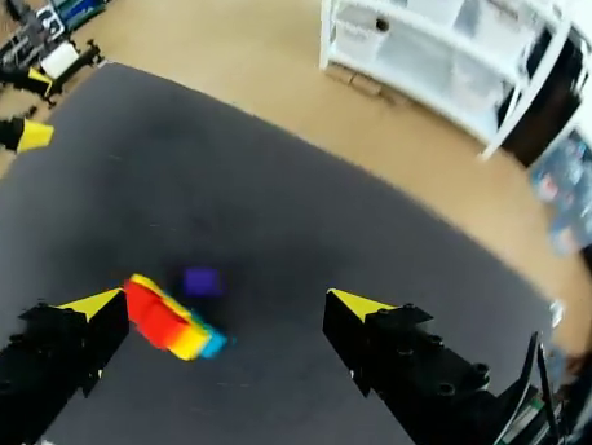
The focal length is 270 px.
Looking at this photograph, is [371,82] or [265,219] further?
[371,82]

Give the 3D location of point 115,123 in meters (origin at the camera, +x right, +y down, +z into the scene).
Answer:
(-0.337, -0.188, 0.414)

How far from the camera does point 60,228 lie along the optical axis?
0.34 metres

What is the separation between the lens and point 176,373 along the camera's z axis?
0.28 meters

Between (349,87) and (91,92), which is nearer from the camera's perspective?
(91,92)

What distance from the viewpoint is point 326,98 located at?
4.393ft

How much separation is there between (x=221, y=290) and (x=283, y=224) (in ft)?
0.38

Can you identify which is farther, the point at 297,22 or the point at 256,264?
the point at 297,22

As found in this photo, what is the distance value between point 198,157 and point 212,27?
1.84m

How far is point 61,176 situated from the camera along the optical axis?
370 mm

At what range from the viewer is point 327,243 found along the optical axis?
34.6 cm

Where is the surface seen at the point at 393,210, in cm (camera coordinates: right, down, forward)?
(13.6, -1.4, 36.4)

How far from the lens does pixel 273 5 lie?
5.615 ft

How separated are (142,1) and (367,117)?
2591mm

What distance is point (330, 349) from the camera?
300 millimetres

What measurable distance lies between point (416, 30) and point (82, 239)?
6.140ft

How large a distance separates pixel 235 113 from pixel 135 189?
0.681ft

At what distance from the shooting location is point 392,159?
1.22m

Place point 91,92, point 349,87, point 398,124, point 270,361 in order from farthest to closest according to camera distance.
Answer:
point 349,87 > point 398,124 > point 91,92 > point 270,361

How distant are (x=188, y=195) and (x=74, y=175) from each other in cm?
25.1

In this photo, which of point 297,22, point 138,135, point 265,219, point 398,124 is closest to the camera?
point 265,219

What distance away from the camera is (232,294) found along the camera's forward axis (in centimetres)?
32.0

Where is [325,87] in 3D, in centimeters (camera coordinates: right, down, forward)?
(18.7, -72.7, 136.9)
